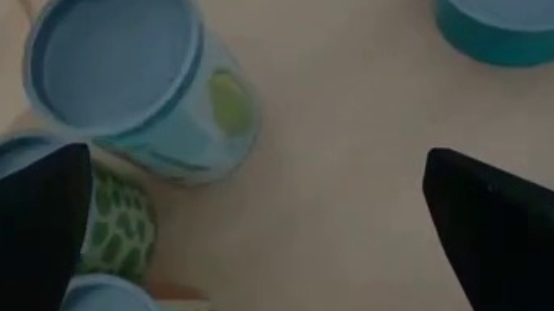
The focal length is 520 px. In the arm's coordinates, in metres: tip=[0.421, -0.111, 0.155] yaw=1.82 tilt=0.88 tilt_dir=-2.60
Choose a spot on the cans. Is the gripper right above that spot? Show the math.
Cans: at (132, 64)
Going straight down, the gripper lands at: (349, 263)
Gap right in the image ≈ -0.058 m
Gap up in the image ≈ 0.059 m
Image right, in the arm's axes = (cos(yaw), sin(yaw)) = (cos(1.82), sin(1.82)) = (-0.247, 0.969)
Image up, in the arm's axes = (-sin(yaw), cos(yaw)) = (-0.969, -0.247)
Move = gap right × image right + gap up × image up = -0.058 × (-0.247, 0.969) + 0.059 × (-0.969, -0.247) = (-0.043, -0.071) m
Goal = tip + move = (0.421, -0.111) + (-0.043, -0.071) = (0.378, -0.182) m
Length of the move = √((-0.043)² + (-0.071)²) = 0.083 m
Lined up (within 0.02 m)? 0.083 ≥ 0.02, so no
